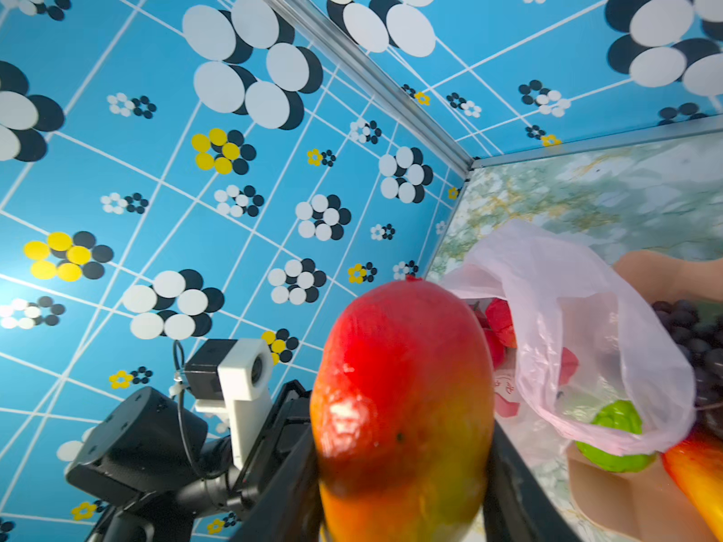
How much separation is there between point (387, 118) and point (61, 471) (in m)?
0.87

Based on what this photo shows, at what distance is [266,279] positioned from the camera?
2.151ft

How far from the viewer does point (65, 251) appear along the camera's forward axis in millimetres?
543

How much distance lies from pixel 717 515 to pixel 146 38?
86.3 cm

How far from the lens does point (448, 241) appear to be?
2.201 ft

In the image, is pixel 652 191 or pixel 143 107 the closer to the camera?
pixel 652 191

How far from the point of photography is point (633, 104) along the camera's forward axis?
38.5cm

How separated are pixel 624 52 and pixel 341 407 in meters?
0.52

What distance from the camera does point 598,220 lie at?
394 millimetres

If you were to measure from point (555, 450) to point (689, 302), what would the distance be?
0.691ft

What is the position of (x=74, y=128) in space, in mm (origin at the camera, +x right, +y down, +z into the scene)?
(-436, -206, 519)

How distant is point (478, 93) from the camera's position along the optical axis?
53.9cm

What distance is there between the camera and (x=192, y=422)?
11.06 inches

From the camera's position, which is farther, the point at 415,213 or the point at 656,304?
the point at 415,213

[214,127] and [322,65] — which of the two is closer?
[214,127]

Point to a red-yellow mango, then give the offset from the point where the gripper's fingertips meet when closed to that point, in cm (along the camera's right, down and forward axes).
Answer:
[403, 375], offset (-0.1, -2.6, -2.6)

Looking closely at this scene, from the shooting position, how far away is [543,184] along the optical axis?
50.2 cm

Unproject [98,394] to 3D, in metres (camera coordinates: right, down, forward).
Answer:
(-0.453, 0.202, 0.595)
